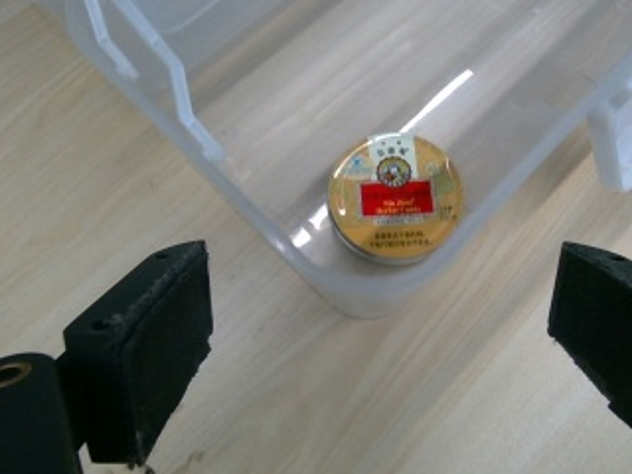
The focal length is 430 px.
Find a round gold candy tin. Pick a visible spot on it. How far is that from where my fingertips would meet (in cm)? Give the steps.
Where the fingertips would meet: pixel (380, 265), depth ≈ 11.4 cm
Round gold candy tin: pixel (394, 202), depth ≈ 21.9 cm
Forward = object depth - fingertip depth = 21.9 - 11.4 = 10.5 cm
Right of the fingertips ≈ 1.6 cm
Down from the fingertips ≈ -2.5 cm
Straight-line distance = sqrt(forward^2 + right^2 + down^2) = sqrt(10.5^2 + 1.6^2 + (-2.5)^2) = 10.9 cm
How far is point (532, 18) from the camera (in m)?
0.286
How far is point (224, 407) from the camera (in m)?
0.216
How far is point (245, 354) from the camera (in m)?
0.224
